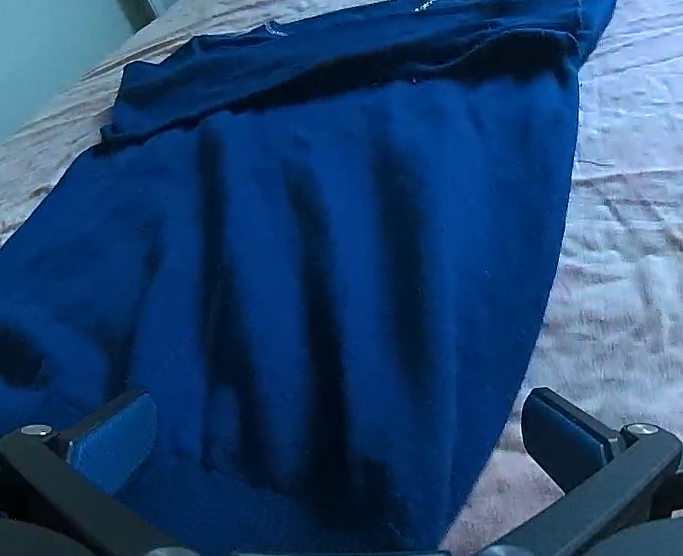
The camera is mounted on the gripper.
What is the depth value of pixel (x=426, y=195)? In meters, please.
0.252 m.
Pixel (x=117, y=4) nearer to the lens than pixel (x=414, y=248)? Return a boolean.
False
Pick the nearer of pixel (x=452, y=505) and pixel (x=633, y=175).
Looks like pixel (x=452, y=505).
